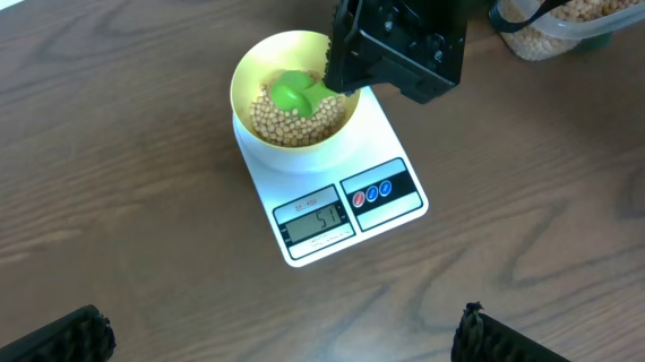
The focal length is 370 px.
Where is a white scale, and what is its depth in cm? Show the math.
Position in the image: (352, 196)
Edges: (258, 194), (396, 138)
Apparent size = √((396 - 258)² + (194 - 138)²) = 149 px
True size ≈ 15.0 cm
Depth = focal length · true size / apparent size = 370 · 15.0 / 149 = 37.2 cm
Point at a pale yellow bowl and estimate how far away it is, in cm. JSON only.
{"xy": [291, 51], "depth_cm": 35.7}
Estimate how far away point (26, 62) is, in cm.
46.6
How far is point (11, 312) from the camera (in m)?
0.383
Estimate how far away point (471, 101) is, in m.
0.399
